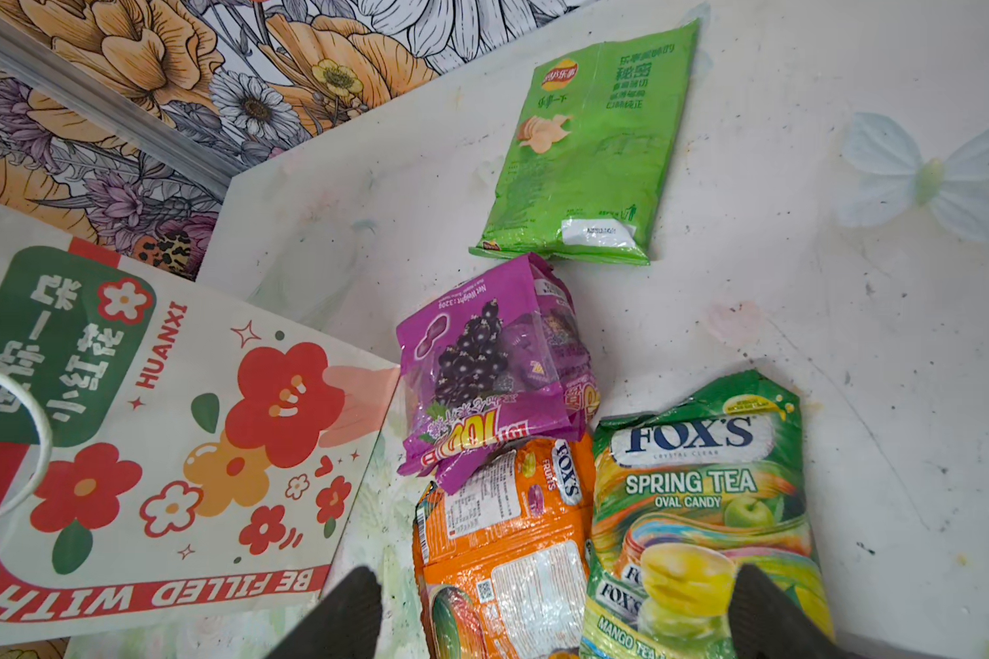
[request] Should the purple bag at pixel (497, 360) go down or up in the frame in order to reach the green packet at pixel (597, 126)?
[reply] up
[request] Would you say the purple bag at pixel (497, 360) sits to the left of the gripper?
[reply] Yes.
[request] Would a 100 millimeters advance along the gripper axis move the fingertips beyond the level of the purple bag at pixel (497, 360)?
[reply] No.
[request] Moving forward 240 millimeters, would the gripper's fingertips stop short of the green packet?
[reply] Yes.
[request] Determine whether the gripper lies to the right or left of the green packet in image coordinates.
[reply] left
